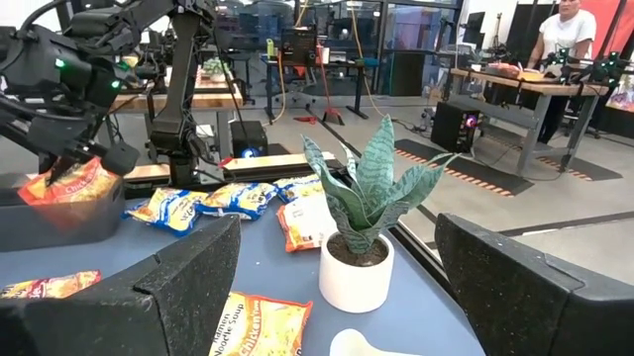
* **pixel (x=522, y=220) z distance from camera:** 2.2 m.
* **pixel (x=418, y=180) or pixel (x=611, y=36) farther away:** Pixel (x=611, y=36).
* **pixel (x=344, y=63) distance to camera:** 4.0 m.
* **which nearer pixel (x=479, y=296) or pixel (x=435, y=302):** Pixel (x=479, y=296).
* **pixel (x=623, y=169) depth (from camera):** 3.1 m.
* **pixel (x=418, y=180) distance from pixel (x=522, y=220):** 2.3 m.
